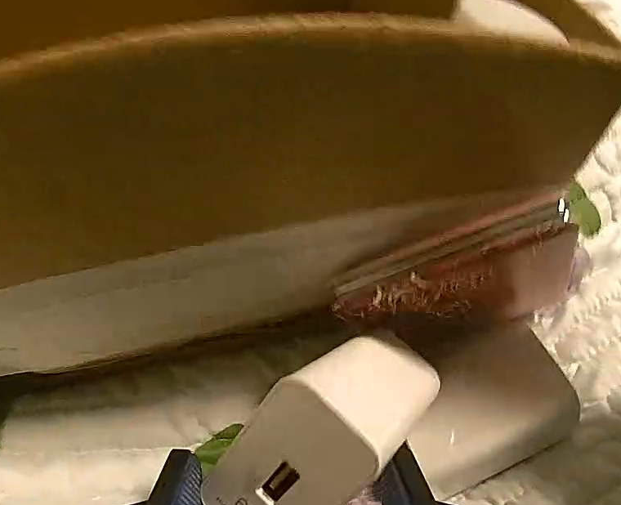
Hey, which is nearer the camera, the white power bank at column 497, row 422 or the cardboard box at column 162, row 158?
the cardboard box
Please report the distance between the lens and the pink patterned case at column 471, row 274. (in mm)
about 129 mm
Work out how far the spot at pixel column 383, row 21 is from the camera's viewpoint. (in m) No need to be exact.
about 0.08 m
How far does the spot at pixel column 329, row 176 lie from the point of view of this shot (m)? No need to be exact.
about 0.10 m
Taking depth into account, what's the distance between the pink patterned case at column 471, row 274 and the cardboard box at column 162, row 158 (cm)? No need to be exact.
about 9 cm
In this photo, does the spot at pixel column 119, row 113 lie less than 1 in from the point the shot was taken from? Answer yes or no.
no
